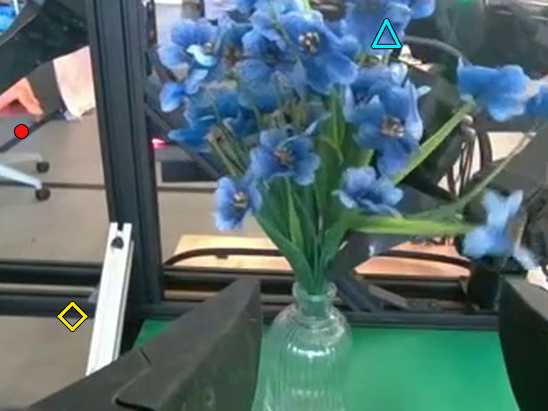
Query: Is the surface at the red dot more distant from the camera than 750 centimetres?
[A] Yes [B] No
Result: B
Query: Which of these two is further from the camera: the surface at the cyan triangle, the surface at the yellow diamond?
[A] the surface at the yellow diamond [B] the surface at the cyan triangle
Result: A
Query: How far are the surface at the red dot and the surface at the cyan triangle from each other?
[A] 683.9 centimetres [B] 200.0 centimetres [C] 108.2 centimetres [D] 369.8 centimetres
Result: D
